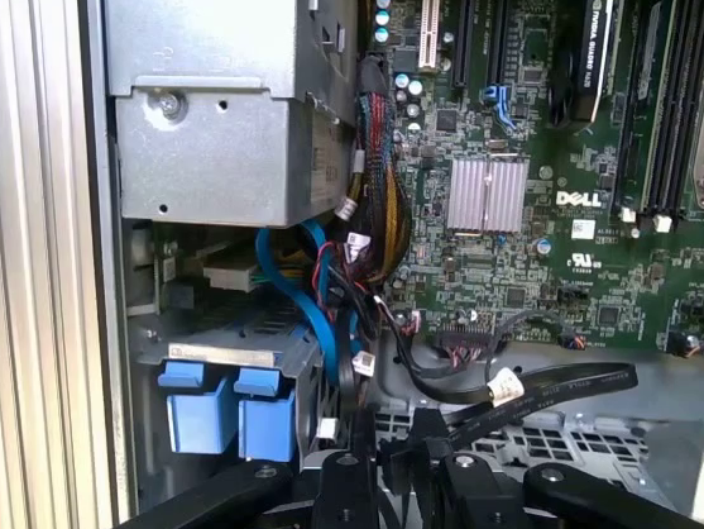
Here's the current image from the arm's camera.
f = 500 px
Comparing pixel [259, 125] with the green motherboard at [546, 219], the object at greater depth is the green motherboard at [546, 219].
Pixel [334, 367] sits 9 inches from the camera.
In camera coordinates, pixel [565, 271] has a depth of 12 inches.
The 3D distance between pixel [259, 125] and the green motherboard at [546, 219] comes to 8 inches.
